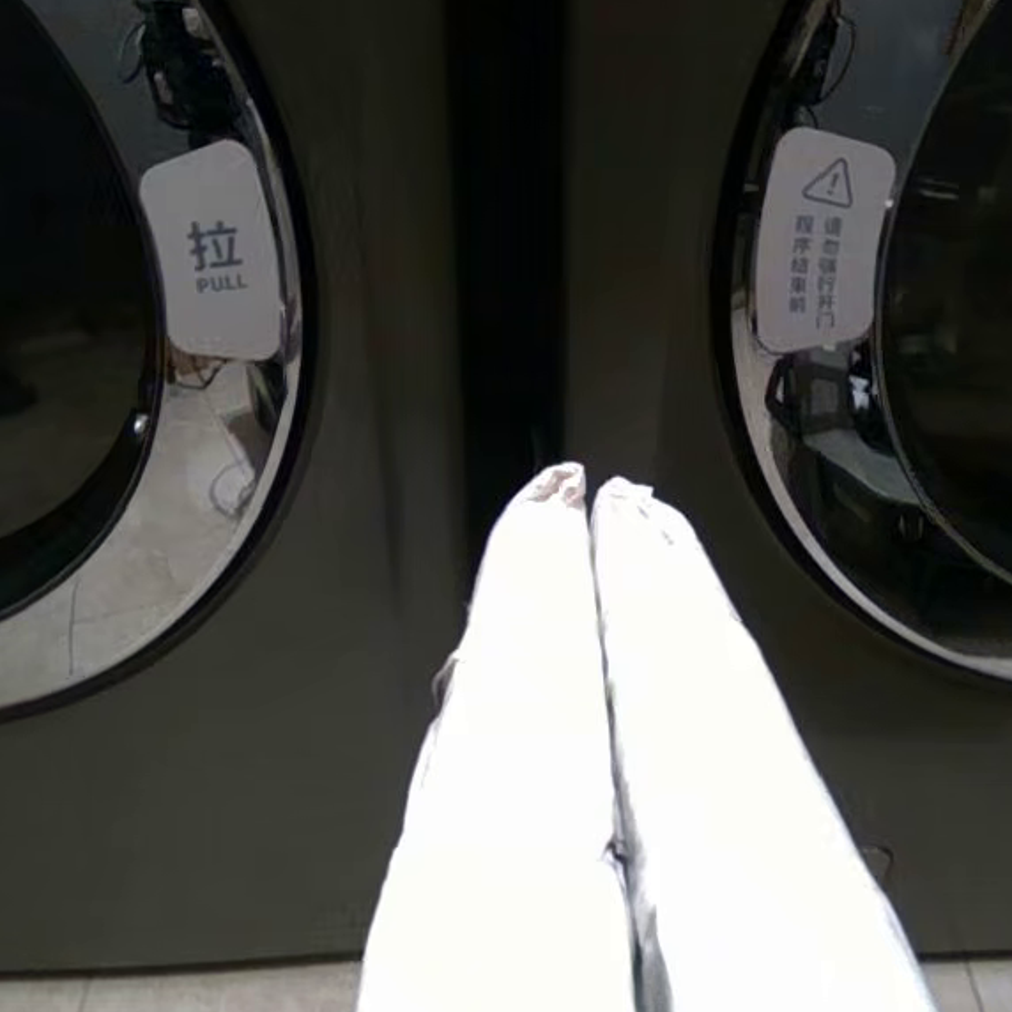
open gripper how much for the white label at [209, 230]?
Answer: 0.052 m
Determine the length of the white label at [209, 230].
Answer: 0.094 m
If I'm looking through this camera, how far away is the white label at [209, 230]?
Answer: 0.508 m
